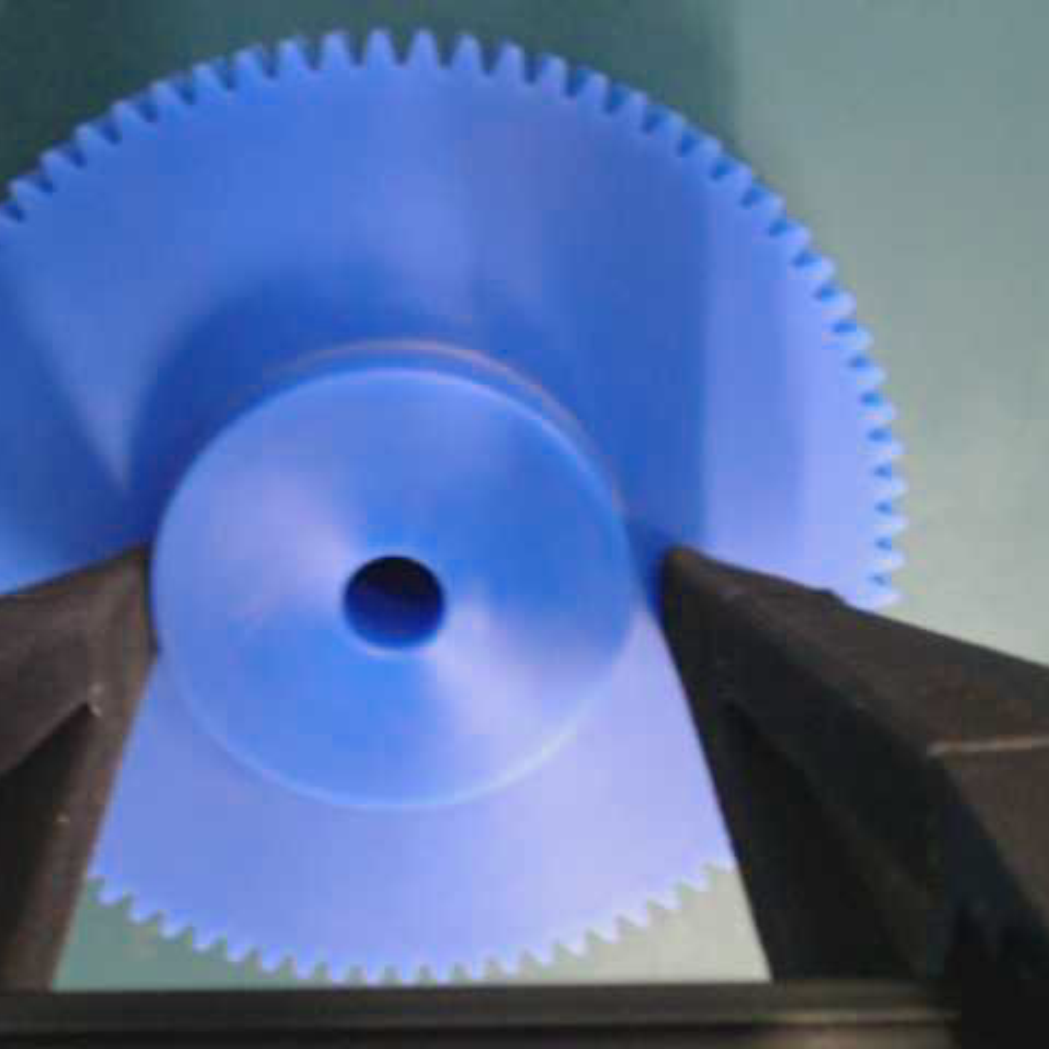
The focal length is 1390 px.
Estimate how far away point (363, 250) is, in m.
0.16
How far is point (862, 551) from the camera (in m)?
0.17
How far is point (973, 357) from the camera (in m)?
0.18
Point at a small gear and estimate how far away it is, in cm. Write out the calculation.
Location: (396, 602)
Endpoints: (112, 109), (694, 883)
Apparent span = √((694 − 112)² + (883 − 109)²) = 968 px
Actual span ≈ 12.3 cm
Distance = focal length × actual span ÷ apparent span = 1390 × 12.3 ÷ 968 = 17.7 cm
